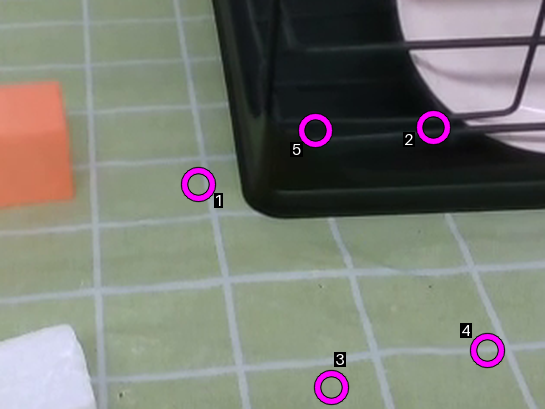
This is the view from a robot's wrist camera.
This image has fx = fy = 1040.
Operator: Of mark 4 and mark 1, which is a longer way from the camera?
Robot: My answer is mark 1.
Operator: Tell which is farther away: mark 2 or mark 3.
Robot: Mark 2, it's more distant.
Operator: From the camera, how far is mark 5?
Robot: 17.2 in or so.
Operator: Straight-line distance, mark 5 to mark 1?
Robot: It comes to 2.4 in.
